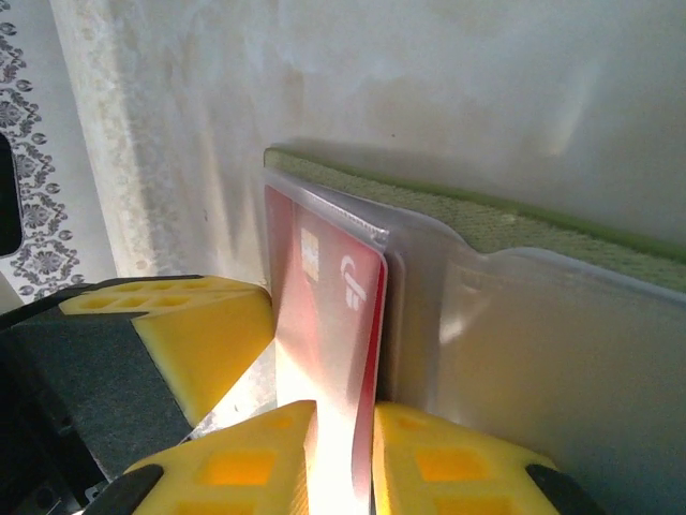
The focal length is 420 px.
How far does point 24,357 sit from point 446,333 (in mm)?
116

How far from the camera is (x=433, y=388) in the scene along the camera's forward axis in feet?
0.30

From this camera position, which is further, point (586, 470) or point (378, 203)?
point (378, 203)

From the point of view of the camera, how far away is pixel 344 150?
0.10 m

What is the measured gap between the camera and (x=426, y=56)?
0.243 feet

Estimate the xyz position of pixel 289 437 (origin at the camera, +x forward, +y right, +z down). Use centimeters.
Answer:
(7.3, -0.9, 3.0)

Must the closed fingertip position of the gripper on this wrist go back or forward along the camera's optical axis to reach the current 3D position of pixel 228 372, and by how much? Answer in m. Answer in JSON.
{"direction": "forward", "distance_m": 0.031}

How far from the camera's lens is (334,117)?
9.9 centimetres

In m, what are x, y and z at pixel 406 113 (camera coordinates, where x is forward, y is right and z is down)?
(0.081, 0.012, -0.029)

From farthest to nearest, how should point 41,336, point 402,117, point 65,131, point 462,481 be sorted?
point 65,131 > point 41,336 > point 402,117 > point 462,481

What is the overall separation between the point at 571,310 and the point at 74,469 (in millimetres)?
146

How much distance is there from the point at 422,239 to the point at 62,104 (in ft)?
1.92

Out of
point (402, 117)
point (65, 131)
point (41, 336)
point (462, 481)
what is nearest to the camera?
point (462, 481)

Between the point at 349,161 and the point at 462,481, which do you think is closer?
the point at 462,481

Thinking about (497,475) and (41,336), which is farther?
(41,336)

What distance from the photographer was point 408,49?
0.08 meters

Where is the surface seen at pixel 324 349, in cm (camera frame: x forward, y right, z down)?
(11.7, -0.5, 2.4)

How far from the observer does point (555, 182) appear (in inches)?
2.41

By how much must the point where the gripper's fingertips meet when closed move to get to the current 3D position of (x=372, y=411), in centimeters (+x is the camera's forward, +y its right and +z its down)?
(0.7, 0.6, 0.0)

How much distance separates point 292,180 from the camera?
118mm

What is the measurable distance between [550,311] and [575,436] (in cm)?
2.1

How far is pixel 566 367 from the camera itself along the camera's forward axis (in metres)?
0.07

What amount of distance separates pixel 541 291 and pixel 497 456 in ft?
0.09

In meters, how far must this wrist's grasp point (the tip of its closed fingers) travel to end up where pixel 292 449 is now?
0.03

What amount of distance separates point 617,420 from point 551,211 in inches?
1.26

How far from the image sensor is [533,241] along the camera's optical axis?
6.6cm

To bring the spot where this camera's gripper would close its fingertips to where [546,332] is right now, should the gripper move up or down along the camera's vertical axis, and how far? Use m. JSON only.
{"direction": "up", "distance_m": 0.024}
